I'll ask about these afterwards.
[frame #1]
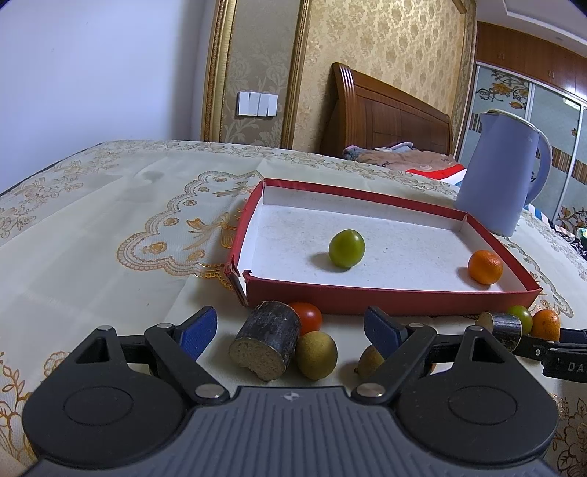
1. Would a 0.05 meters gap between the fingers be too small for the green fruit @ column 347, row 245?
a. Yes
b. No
b
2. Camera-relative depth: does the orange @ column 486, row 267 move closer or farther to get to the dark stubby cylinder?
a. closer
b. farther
a
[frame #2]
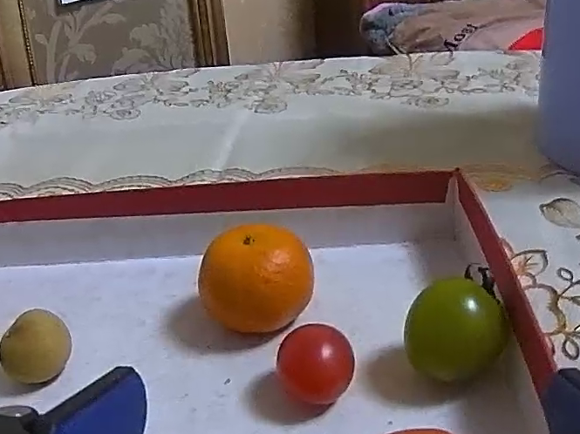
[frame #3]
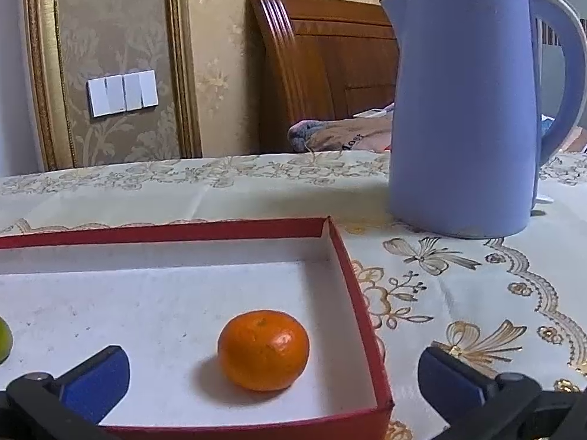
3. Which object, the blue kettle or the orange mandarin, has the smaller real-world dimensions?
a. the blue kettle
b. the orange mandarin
b
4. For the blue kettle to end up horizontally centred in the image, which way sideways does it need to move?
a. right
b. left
b
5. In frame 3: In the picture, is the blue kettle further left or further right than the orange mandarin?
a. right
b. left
a
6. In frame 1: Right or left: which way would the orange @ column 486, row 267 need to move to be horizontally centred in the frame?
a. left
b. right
a
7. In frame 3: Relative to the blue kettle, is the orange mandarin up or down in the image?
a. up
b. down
b
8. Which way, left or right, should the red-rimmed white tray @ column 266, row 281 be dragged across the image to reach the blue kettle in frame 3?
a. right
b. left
a
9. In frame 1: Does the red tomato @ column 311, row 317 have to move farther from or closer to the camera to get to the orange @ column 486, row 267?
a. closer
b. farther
b
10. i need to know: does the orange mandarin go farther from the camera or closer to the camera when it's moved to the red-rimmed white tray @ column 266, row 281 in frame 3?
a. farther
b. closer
a
